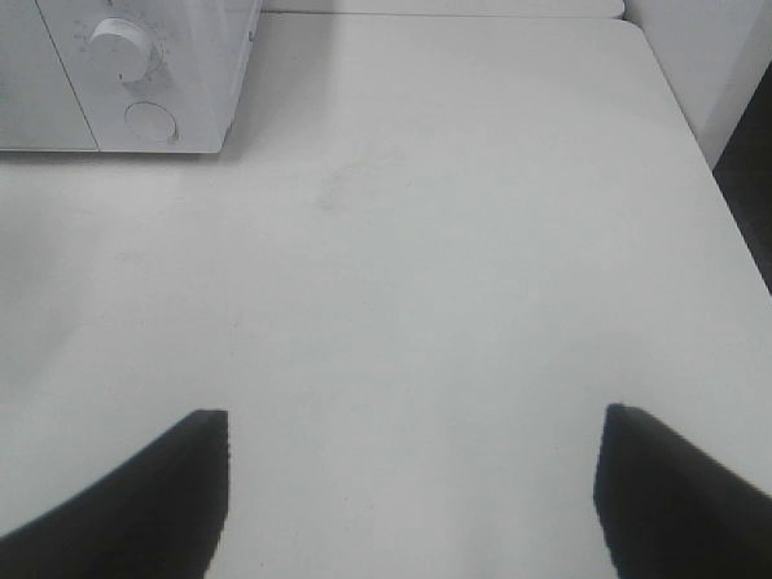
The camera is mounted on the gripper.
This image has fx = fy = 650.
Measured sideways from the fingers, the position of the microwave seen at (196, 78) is 14.2cm left.
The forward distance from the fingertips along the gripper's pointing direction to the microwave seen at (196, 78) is 36.9cm.
